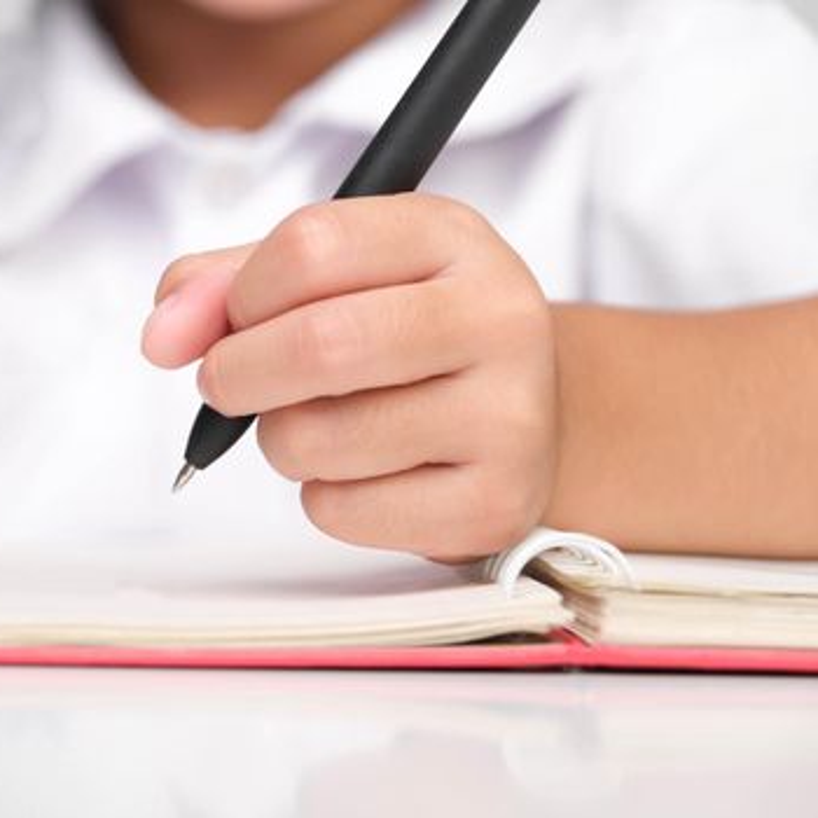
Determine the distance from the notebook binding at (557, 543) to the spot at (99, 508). Approximately 8.7 in.
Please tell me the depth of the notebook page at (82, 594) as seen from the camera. Approximately 17.3 in.
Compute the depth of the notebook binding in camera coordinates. Approximately 16.8 in.
